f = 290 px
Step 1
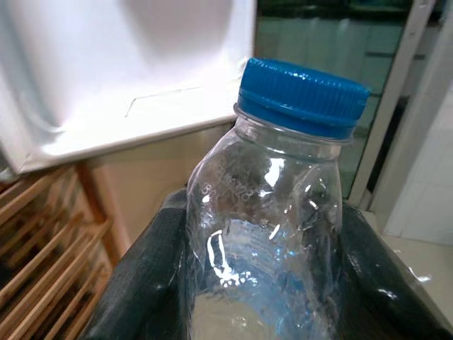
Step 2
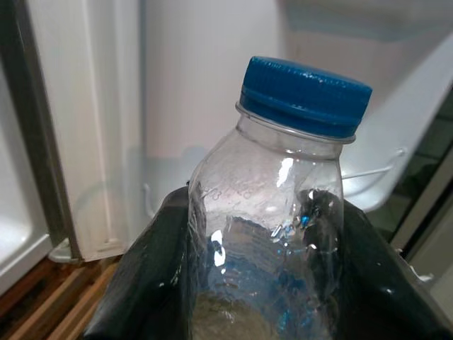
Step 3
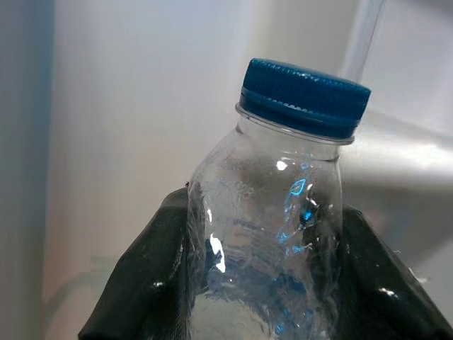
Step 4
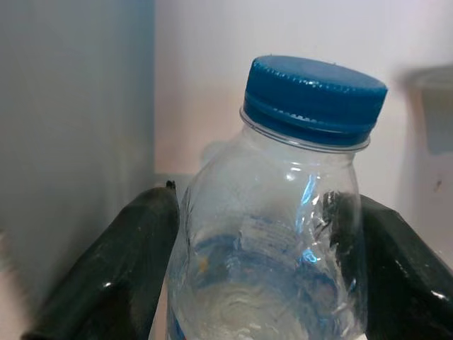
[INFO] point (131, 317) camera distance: 6.9 cm.
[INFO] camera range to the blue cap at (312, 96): 6.0 cm.
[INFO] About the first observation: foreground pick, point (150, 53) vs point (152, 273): Point (152, 273).
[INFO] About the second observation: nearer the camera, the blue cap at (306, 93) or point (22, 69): The blue cap at (306, 93).
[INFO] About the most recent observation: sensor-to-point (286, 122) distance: 6.6 cm.
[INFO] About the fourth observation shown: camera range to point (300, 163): 7.4 cm.
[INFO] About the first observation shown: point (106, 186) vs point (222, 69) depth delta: 10.6 cm.
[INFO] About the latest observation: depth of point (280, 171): 7.5 cm.
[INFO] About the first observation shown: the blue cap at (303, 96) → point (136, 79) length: 40.7 cm.
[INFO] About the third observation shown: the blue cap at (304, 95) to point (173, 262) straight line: 4.7 cm.
